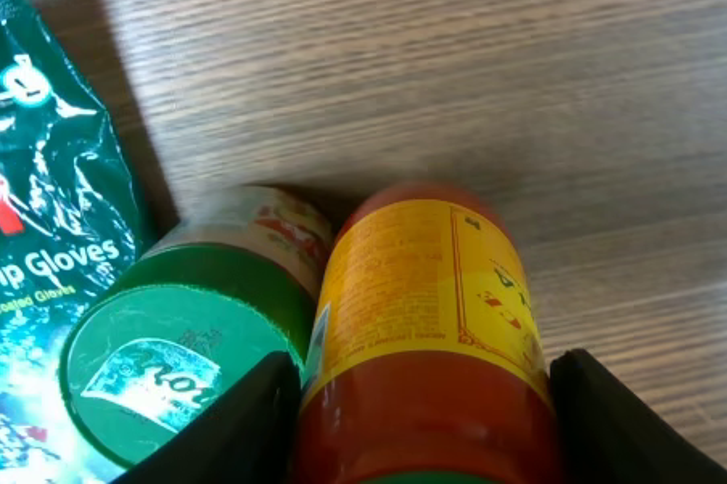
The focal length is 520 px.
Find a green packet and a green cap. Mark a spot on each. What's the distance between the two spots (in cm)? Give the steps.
Green packet: at (29, 209), depth ≈ 19.3 cm
Green cap: at (208, 307), depth ≈ 13.2 cm
Offset in the image plane ≈ 9.6 cm
Depth offset = 19.3 − 13.2 = 6.1 cm
Straight-line distance = √(offset in the image plane² + depth offset²) = √(9.6² + 6.1²) = 11.4 cm
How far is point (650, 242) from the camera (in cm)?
22.2
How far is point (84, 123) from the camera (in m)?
0.187
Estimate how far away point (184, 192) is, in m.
0.209
